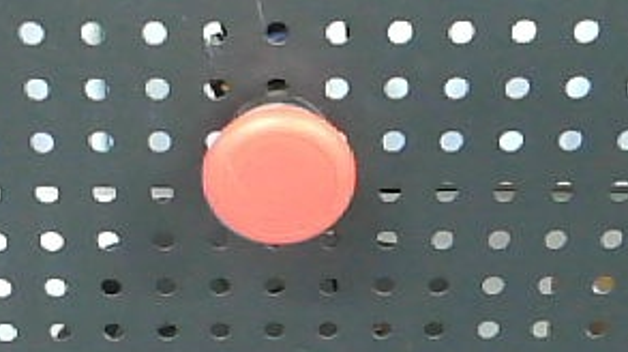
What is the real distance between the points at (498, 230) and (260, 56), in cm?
8.4
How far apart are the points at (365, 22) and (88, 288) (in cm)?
11.1
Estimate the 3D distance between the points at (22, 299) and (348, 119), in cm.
10.9
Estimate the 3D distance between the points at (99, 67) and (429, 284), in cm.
11.3
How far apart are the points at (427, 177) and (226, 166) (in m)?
0.06
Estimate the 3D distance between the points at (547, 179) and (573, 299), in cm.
4.2
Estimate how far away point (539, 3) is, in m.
0.27
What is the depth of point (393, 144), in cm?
28.4
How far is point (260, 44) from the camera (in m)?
0.27
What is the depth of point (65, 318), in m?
0.31
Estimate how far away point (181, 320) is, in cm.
31.0
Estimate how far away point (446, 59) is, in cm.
27.2
